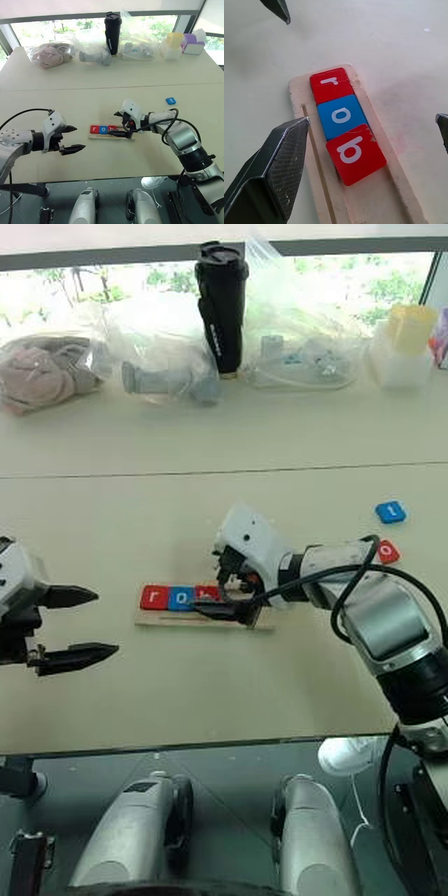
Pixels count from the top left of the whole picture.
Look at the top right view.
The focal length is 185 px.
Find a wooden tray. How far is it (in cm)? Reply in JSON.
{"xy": [360, 196], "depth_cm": 11.6}
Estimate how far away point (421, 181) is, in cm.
12.2
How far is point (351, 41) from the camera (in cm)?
19.4
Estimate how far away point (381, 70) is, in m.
0.173
